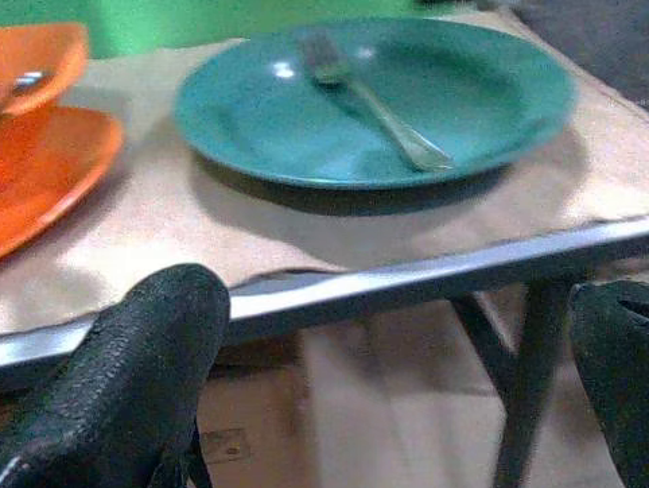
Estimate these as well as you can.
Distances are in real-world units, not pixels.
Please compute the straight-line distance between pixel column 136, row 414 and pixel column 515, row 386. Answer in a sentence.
That's roughly 39.0 cm.
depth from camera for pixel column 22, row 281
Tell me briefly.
24.4 cm.
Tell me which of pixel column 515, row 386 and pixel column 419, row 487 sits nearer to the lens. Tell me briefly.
Pixel column 515, row 386, it seems.
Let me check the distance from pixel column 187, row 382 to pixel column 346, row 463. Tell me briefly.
Close to 82.8 cm.
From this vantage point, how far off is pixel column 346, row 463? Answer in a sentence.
Its depth is about 84.4 cm.
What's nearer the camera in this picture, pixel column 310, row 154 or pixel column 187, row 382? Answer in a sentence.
Pixel column 187, row 382 sits closer.
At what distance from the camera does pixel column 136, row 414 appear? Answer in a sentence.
The camera is 6.6 cm from pixel column 136, row 414.
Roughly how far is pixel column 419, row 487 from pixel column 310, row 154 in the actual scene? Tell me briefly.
Close to 67.4 cm.
